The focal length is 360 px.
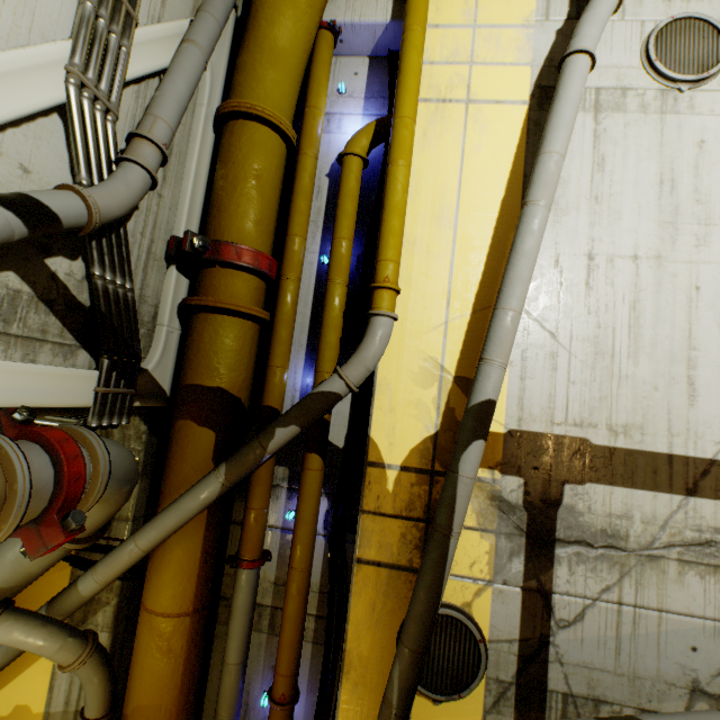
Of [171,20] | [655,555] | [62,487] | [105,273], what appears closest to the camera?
[62,487]

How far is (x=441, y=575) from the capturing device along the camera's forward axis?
9.95 feet

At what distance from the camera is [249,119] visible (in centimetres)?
395

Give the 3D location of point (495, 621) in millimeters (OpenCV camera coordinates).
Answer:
(1268, 2446, 3367)

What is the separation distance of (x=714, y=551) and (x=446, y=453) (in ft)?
8.22

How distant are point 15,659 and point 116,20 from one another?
226 inches

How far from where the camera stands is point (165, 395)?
3.88 metres

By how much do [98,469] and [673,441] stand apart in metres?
4.81

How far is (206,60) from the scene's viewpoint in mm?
3502

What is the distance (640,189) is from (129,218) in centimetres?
501

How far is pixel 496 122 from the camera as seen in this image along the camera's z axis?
3.95 m

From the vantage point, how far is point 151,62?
3186 mm

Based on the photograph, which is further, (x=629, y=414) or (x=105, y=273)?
(x=629, y=414)

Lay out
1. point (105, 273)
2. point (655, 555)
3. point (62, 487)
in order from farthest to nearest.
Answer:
point (655, 555)
point (105, 273)
point (62, 487)

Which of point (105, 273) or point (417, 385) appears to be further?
point (417, 385)

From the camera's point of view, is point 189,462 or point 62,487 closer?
point 62,487

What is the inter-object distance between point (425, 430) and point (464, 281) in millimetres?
1594

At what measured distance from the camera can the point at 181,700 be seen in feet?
11.3

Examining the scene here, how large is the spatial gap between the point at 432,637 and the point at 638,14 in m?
6.81

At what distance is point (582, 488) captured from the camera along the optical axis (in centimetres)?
343

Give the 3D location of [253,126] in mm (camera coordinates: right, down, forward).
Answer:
(-1171, -2571, 3965)

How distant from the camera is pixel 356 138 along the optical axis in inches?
163

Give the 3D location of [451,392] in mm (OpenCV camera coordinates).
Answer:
(931, 325, 3654)
